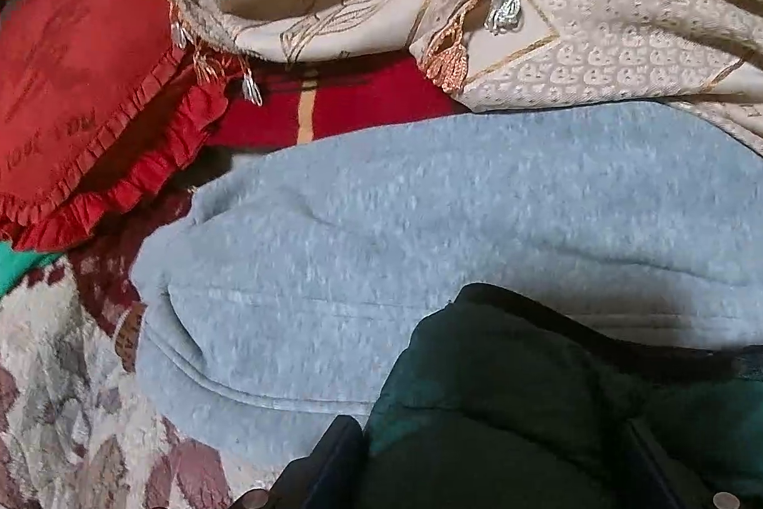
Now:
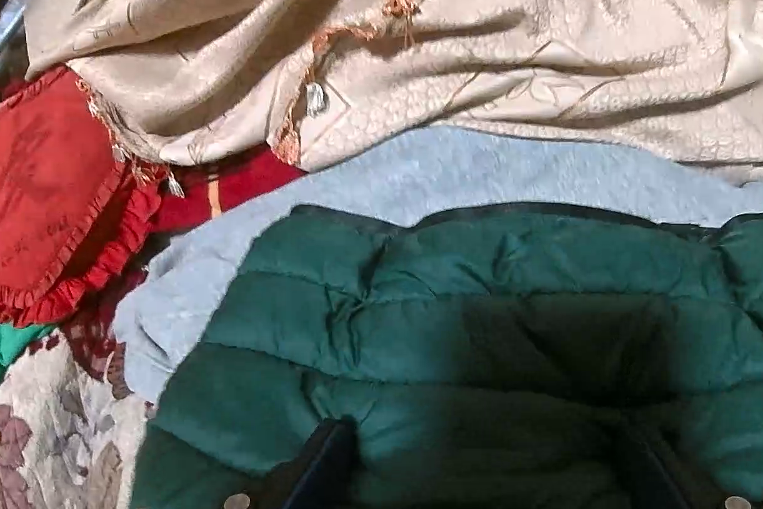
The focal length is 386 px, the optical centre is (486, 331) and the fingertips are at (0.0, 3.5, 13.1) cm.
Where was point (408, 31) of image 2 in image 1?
out of view
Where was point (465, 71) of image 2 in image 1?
[728, 52]
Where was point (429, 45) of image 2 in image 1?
out of view
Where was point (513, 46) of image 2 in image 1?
out of view
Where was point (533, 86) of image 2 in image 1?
out of view
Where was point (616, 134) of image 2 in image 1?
out of view
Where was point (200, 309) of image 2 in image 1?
[266, 296]
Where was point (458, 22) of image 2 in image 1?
out of view
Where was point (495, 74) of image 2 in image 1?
out of view
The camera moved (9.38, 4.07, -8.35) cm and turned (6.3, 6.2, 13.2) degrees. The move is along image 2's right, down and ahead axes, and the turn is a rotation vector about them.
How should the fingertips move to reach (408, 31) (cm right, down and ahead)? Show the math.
In image 1: out of view, so can't triangulate
Depth ≈ 21.1 cm
Right of the camera ≈ -5.6 cm
Down from the camera ≈ -21.5 cm
Offset = (right, down, depth) - fingertips = (-5.6, -21.5, 21.1) - (0.0, 3.5, 13.1) = (-5.6, -25.0, 8.0) cm
Between the fingers? no
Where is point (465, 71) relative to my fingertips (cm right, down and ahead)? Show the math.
In image 1: (728, 52)
Lens distortion: too large to triangulate
Depth ≈ 24.6 cm
Right of the camera ≈ -1.6 cm
Down from the camera ≈ -19.8 cm
Offset = (right, down, depth) - fingertips = (-1.6, -19.8, 24.6) - (0.0, 3.5, 13.1) = (-1.6, -23.3, 11.5) cm
Between the fingers? no
